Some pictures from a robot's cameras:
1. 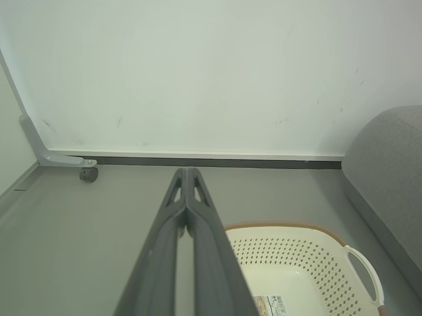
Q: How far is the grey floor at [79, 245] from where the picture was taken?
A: About 537 mm
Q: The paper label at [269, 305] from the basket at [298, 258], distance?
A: About 138 mm
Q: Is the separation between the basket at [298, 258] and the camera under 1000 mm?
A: Yes
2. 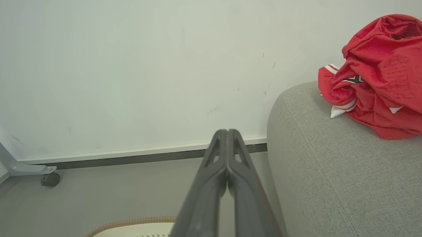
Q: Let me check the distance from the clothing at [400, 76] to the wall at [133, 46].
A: About 679 mm
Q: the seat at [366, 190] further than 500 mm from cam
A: No
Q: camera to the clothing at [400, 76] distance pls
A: About 231 mm
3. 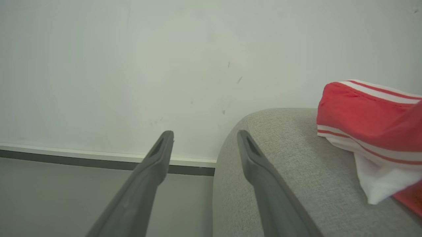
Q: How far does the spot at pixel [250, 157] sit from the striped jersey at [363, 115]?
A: About 124 mm
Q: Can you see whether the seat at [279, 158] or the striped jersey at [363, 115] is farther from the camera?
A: The seat
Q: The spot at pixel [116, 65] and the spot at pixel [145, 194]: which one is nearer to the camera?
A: The spot at pixel [145, 194]
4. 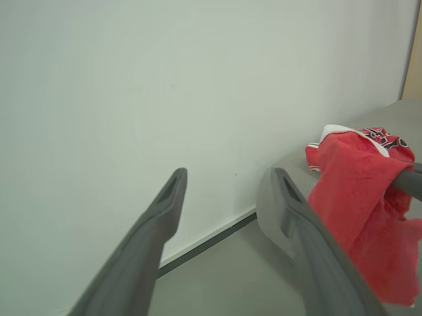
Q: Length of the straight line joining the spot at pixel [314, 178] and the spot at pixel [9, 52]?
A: About 697 mm
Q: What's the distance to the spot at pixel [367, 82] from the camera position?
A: About 1041 mm
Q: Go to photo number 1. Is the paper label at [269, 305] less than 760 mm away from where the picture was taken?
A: Yes
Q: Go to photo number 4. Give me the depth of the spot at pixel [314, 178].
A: About 532 mm
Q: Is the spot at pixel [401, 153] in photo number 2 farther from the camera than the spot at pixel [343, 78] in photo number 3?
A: No
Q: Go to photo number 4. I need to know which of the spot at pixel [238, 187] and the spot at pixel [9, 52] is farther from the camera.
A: The spot at pixel [238, 187]
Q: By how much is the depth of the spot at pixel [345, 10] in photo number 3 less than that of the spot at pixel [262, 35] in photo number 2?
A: 295 mm
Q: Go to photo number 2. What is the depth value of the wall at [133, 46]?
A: About 683 mm
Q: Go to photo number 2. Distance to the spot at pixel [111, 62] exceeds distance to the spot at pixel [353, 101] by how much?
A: About 398 mm
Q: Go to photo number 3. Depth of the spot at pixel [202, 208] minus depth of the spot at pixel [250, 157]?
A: About 382 mm
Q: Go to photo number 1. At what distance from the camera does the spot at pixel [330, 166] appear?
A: About 907 mm
